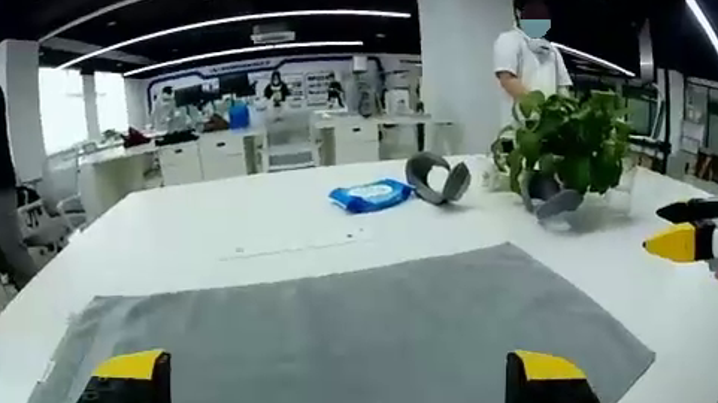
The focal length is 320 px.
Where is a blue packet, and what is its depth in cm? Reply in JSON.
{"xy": [385, 193], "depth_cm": 72.7}
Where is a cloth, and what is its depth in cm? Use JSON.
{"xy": [339, 397], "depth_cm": 24.8}
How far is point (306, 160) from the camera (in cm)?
275.3
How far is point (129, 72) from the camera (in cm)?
487.5
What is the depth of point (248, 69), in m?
5.537
